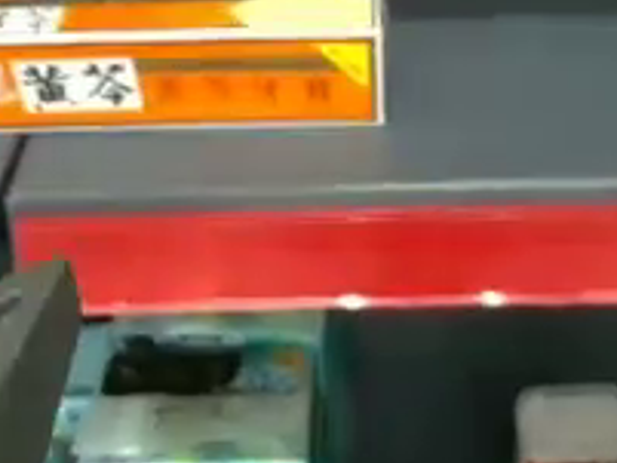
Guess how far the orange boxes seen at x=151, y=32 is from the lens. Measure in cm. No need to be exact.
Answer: ~41cm
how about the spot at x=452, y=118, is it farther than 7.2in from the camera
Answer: yes
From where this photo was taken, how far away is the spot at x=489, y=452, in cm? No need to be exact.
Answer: ~77cm
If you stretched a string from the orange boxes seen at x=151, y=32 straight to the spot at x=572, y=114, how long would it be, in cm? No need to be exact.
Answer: ~18cm
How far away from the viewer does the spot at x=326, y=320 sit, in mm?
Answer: ~649mm
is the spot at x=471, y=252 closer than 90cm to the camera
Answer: yes
